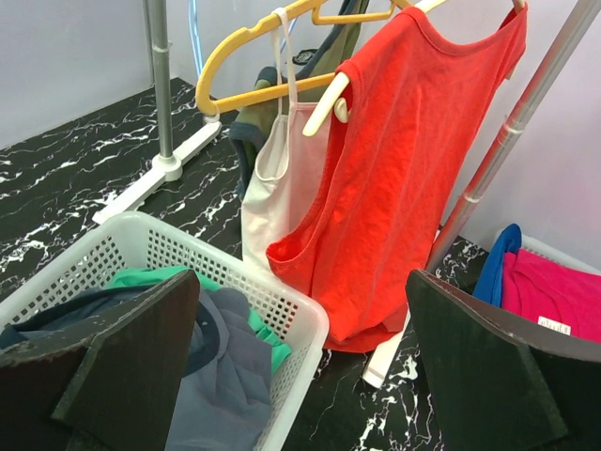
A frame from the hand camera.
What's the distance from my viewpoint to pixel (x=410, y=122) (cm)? approximately 36.7 cm
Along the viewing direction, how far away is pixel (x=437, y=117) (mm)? approximately 396 mm
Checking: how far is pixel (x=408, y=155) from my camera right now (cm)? approximately 38.8 cm
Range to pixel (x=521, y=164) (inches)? approximately 25.7 in
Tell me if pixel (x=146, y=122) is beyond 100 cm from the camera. no
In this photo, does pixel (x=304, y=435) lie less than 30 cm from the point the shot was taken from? no
